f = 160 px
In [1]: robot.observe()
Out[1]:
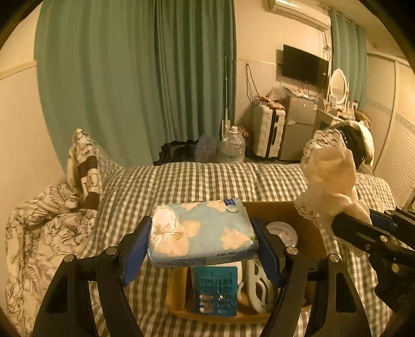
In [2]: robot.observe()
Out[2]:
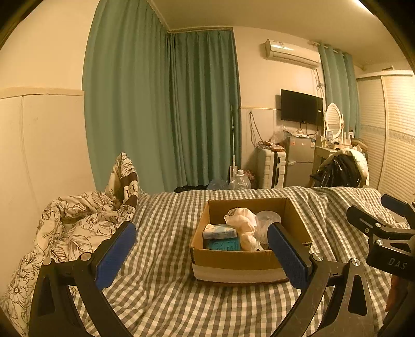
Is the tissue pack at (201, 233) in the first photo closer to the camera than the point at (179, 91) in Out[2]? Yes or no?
Yes.
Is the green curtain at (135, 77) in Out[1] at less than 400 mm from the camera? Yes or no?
No.
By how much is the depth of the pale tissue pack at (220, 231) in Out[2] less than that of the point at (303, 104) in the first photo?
1014 mm.
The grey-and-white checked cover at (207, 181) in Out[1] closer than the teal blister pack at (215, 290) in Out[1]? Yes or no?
No.
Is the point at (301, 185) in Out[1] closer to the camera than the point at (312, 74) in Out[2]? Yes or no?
Yes.
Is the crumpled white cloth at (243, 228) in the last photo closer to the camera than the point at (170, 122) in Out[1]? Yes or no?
Yes.
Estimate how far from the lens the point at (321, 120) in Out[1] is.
1495 mm.
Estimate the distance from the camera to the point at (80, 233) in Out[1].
243 mm.
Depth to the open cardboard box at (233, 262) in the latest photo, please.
233 mm.
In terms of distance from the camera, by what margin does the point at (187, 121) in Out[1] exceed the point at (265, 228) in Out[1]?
1893 mm.
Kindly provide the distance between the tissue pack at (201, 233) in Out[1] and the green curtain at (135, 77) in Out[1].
1339 mm.
